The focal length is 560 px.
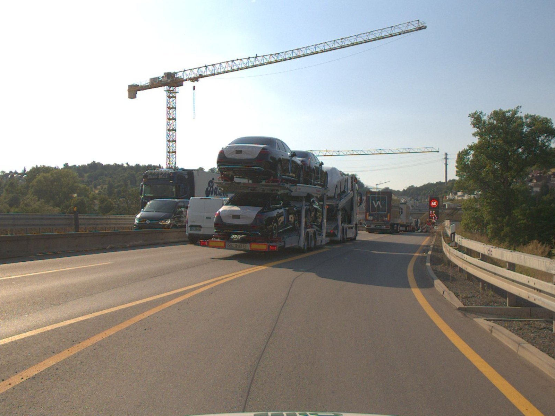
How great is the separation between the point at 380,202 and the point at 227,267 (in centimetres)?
4315

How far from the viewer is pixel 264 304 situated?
29.5ft

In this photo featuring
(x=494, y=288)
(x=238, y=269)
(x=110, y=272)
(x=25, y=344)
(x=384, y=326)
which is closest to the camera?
(x=25, y=344)

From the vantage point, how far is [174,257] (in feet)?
56.4

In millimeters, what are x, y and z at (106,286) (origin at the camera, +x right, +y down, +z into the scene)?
(-3221, 1414, 10498)

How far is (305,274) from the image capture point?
13319 mm

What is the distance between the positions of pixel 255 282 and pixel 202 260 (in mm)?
5156

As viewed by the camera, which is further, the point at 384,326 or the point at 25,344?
the point at 384,326

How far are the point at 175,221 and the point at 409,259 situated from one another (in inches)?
481

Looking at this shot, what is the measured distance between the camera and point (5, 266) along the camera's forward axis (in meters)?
13.5

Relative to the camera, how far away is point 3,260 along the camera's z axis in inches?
583

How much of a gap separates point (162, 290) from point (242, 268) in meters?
4.15

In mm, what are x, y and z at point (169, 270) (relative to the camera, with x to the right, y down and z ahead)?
(-2597, 1423, 13437)

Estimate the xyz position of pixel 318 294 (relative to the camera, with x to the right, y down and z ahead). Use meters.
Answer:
(0.74, 1.49, 10.12)

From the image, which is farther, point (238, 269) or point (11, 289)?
point (238, 269)

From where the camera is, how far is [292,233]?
20.0 metres

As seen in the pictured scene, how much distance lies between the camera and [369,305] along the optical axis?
9.20m

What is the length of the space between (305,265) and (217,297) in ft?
21.3

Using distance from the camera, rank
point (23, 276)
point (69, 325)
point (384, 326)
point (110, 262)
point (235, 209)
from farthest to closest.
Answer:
point (235, 209) > point (110, 262) > point (23, 276) > point (384, 326) > point (69, 325)

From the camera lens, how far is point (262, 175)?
17813 millimetres

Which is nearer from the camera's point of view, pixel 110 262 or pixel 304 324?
pixel 304 324

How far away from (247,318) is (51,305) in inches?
120

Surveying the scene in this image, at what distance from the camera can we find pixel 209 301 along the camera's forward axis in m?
9.04
